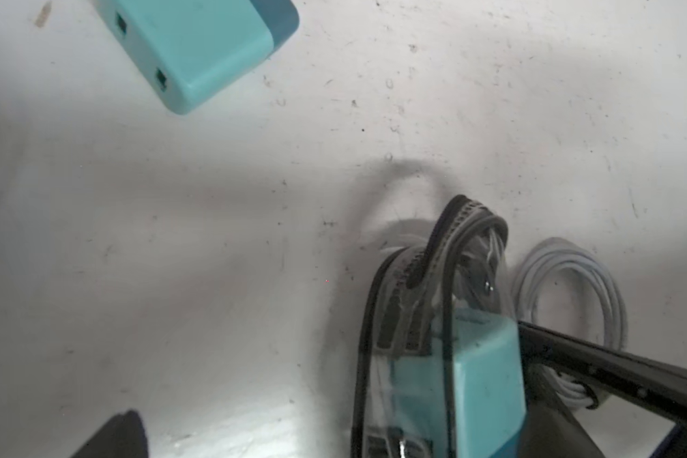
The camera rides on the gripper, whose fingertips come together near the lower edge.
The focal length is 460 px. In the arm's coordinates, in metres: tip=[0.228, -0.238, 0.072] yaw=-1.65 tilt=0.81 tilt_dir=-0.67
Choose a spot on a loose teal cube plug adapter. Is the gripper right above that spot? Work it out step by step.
Loose teal cube plug adapter: at (196, 11)
Spot straight below the gripper: (236, 373)
Error right in the picture ≈ -0.024 m
Error up in the picture ≈ 0.098 m
Picture right, in the arm's axes = (cos(yaw), sin(yaw)) = (cos(-1.65), sin(-1.65)) = (-0.079, -0.997)
Picture up, in the arm's axes = (-sin(yaw), cos(yaw)) = (0.997, -0.079)
Move = error right × picture right + error up × picture up = -0.024 × (-0.079, -0.997) + 0.098 × (0.997, -0.079) = (0.100, 0.016) m
New position = tip + move = (0.228, -0.238) + (0.100, 0.016) = (0.328, -0.222) m
Length of the move = √(0.100² + 0.016²) = 0.101 m
Lined up (within 0.02 m)? 0.101 ≥ 0.02, so no
